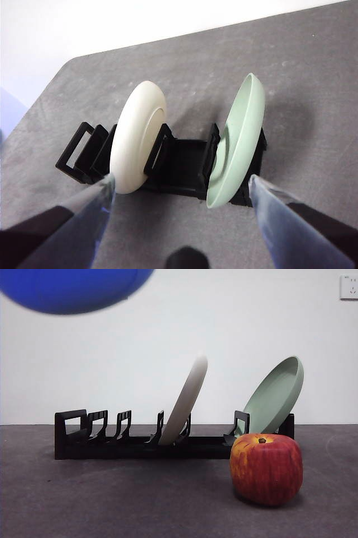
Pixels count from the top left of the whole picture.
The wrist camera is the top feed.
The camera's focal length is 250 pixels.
Q1. Can you tell how far the rack at x=179, y=162 is from the camera? Report lengths in inches. Digits only.
A1. 19.5

Q2. Is it point x=101, y=232 or point x=153, y=120 that's farther from the camera?
A2. point x=153, y=120

Q3. Depth to point x=134, y=155, please. Report lengths in inches. Digits only.
A3. 14.5

Q4. Which object has the greater depth, point x=179, y=233 or point x=226, y=19?
A4. point x=226, y=19

Q5. Find the depth of point x=321, y=197. Report lengths in inches. Digits only.
A5. 14.3

